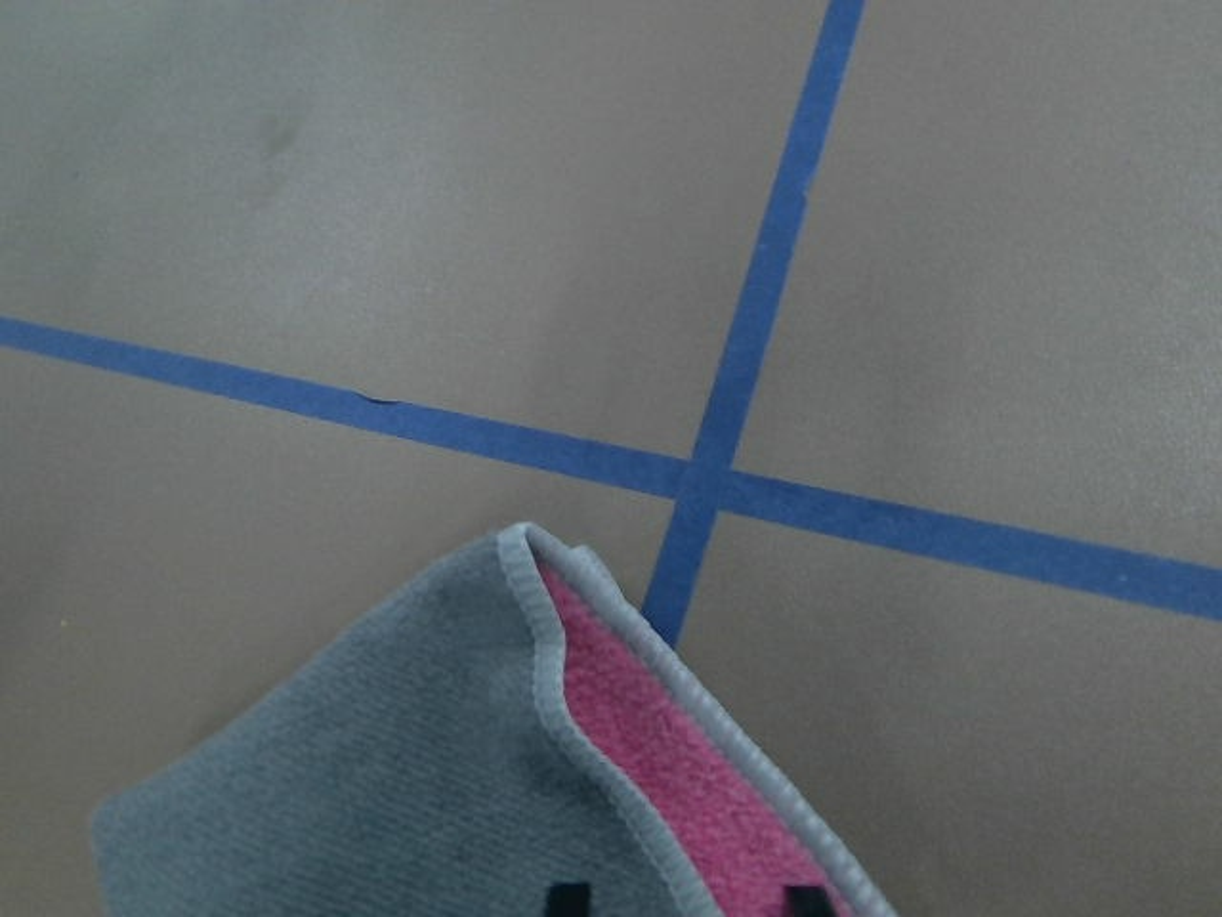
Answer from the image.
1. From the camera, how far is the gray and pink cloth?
18.3 cm
